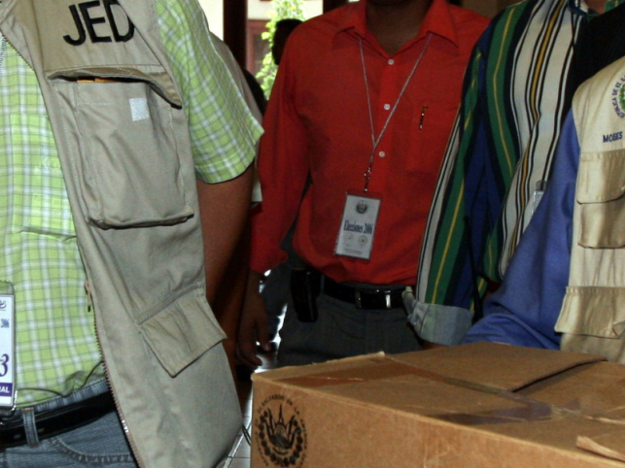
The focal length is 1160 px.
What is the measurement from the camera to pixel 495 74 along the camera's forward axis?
8.19 feet

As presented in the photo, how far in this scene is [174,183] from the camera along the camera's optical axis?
1.65 metres

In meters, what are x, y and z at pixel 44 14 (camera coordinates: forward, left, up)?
(1.60, 0.35, 0.29)

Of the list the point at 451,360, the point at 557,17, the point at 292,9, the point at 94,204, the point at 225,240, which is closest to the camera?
the point at 451,360

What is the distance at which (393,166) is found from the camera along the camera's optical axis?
10.1 feet

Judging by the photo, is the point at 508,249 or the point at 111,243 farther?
the point at 508,249

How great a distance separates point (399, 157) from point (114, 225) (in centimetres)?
161

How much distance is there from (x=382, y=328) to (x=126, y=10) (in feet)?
4.90

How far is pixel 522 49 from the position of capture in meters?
2.47

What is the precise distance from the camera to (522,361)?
125cm

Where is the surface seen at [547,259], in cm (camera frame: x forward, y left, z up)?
(164, -34, -4)

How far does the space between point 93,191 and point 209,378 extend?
1.01 feet

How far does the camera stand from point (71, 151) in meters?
1.55

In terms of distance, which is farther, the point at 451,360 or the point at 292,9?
the point at 292,9

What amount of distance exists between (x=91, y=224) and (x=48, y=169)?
0.12 metres

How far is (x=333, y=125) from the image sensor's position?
10.4 feet

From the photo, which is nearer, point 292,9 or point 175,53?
point 175,53

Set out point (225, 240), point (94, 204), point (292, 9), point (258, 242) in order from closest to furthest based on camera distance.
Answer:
point (94, 204) → point (225, 240) → point (258, 242) → point (292, 9)

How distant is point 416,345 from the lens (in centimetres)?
289

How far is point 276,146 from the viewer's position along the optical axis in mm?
3339

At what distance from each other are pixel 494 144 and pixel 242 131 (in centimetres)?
82

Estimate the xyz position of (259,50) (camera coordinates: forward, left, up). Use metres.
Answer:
(10.98, 0.49, 1.71)

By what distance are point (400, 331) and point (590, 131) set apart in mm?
1397
